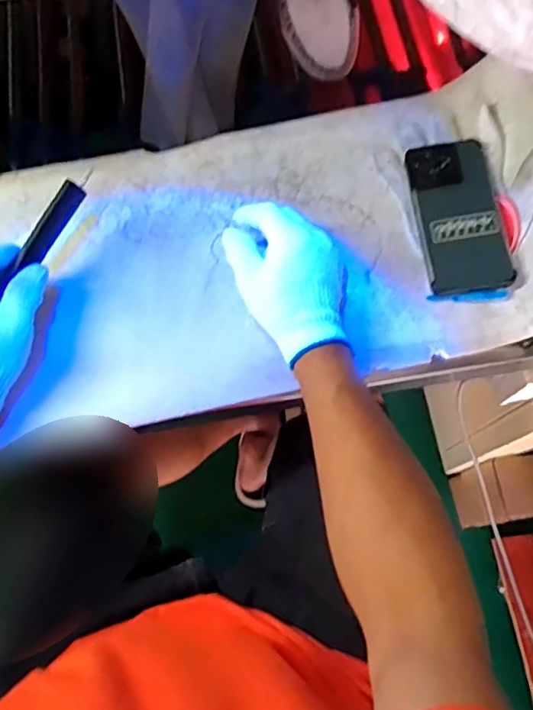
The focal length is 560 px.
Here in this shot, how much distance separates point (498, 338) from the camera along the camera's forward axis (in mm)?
534

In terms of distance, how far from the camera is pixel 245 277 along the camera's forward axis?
512 millimetres

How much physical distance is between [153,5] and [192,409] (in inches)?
13.67

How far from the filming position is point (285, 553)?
0.601m

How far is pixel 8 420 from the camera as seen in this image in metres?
0.531

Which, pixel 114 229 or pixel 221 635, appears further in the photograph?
pixel 114 229

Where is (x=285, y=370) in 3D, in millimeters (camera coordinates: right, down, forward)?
(18, 15, 541)

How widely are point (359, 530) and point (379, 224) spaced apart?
31.1cm

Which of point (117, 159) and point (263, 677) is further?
point (117, 159)

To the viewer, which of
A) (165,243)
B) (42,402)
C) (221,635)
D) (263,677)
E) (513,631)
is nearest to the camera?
(263,677)

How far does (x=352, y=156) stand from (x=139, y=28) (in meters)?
0.246

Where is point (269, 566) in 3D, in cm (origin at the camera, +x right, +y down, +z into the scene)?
(0.4, 22.2, 59.5)

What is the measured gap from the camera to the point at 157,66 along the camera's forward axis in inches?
20.80

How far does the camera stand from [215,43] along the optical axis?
519 mm

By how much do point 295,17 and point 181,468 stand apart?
689 mm

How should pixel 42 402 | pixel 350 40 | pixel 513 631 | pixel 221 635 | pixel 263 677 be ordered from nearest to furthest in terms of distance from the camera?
pixel 263 677 → pixel 221 635 → pixel 42 402 → pixel 350 40 → pixel 513 631

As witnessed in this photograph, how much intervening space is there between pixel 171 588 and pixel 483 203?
1.638 ft

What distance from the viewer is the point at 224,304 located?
22.23 inches

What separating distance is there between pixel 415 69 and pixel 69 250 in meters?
0.487

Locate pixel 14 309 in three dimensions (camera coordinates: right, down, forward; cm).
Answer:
(-21.9, -4.0, 49.1)

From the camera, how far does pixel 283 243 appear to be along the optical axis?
19.47 inches

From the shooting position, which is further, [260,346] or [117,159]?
[117,159]

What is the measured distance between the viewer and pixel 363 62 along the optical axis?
708 millimetres
